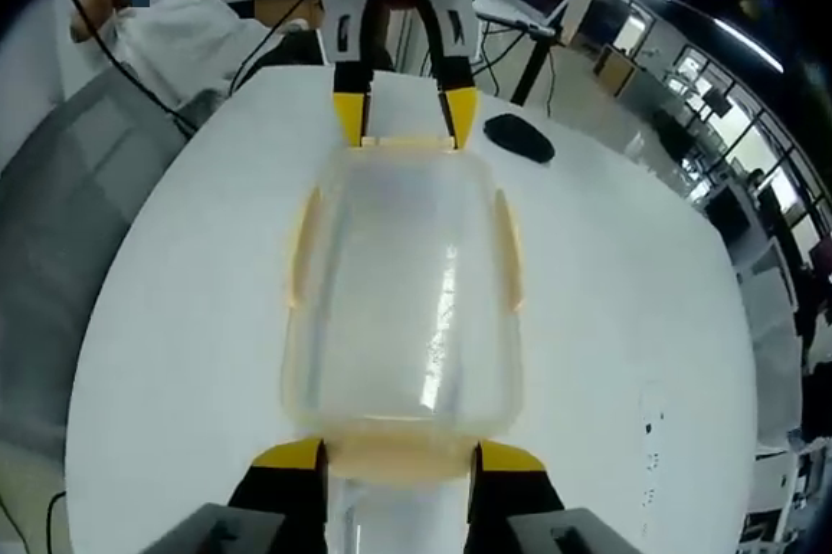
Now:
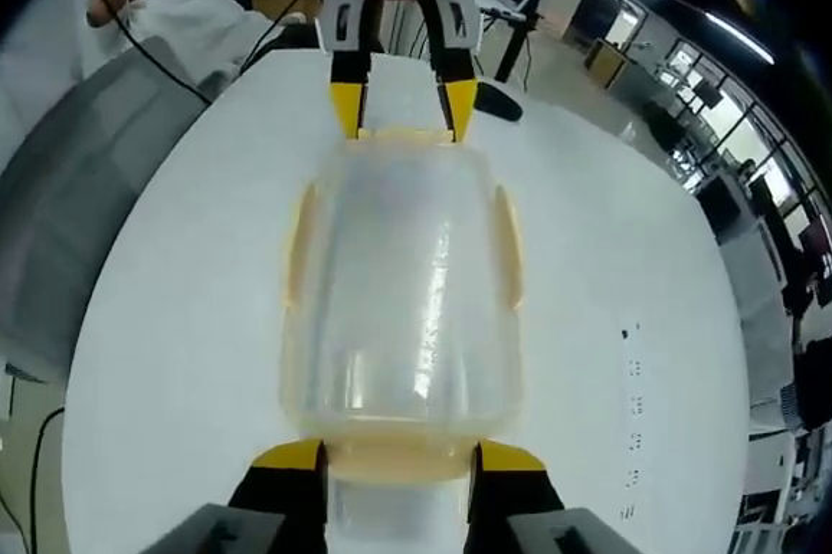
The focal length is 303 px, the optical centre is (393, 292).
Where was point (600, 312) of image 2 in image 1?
[626, 405]
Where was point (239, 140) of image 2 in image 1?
[218, 195]
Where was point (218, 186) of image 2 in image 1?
[193, 263]
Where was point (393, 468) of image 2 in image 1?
moved
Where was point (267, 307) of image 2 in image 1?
[260, 434]
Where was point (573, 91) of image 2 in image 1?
[583, 99]
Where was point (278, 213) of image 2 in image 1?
[265, 310]
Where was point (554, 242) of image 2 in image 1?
[587, 328]
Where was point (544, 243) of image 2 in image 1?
[577, 332]
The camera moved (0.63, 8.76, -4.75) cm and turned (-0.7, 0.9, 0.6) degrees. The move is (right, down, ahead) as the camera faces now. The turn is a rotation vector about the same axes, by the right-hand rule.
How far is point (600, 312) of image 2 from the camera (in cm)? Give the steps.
Same point in image 1: (626, 405)
Lens distortion: too large to triangulate
Depth ≈ 27.9 cm
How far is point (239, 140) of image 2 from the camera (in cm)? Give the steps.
Same point in image 1: (218, 195)
Lens distortion: too large to triangulate
Depth ≈ 30.5 cm
